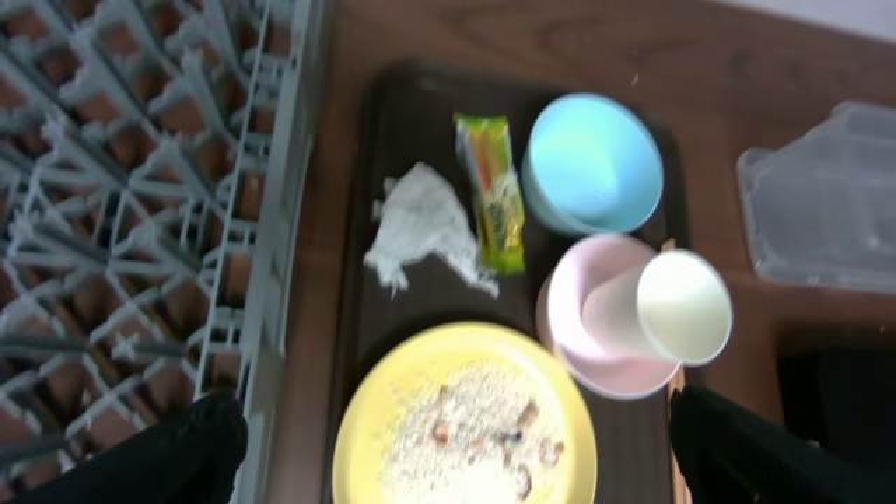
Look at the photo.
To line up with the yellow-green wrapper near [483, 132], the gripper must shift right.
The textured dark brown tray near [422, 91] lies ahead of the gripper tips, along the gripper axis, by three hundred thirty-seven millimetres.
For the fingertips to be even with the big yellow plate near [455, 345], the arm must advance two hundred millimetres.
The forward distance from the fingertips along the approach axis to the white tissue is two hundred thirty-five millimetres.
